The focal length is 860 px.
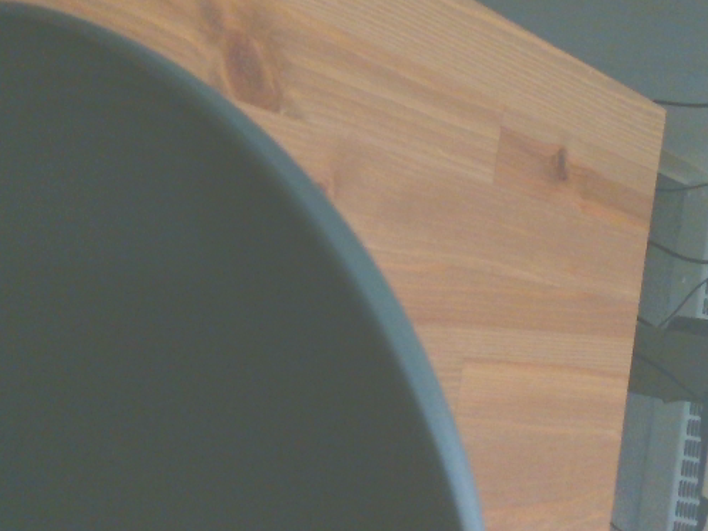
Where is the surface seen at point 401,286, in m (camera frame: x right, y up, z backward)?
(0.023, -0.010, -0.421)

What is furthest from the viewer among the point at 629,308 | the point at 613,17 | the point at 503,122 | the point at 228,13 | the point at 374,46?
the point at 613,17

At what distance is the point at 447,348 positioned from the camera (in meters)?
0.450

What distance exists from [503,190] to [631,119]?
0.146m

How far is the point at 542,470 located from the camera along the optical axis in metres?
0.523

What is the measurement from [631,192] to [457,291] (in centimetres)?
18.8

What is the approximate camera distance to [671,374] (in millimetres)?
876

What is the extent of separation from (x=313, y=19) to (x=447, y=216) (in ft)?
0.416

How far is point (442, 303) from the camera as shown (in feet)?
1.458

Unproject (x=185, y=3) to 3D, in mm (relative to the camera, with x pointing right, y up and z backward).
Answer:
(-63, 99, -324)

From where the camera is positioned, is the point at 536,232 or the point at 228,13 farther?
the point at 536,232

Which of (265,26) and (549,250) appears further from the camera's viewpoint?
(549,250)

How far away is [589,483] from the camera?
563 mm

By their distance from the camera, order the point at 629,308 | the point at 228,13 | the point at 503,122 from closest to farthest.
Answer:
1. the point at 228,13
2. the point at 503,122
3. the point at 629,308

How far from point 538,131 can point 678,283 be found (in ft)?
4.073

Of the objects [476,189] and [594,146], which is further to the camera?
[594,146]

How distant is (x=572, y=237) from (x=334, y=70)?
0.708ft

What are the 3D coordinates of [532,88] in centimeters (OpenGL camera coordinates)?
(10.0, 10.0, -48.5)

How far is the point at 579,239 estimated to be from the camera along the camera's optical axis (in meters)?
0.532

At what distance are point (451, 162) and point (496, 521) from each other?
0.208 m

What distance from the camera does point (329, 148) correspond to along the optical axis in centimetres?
38.1

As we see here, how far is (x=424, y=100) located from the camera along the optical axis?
16.63 inches

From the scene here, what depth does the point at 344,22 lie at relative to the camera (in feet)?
1.252
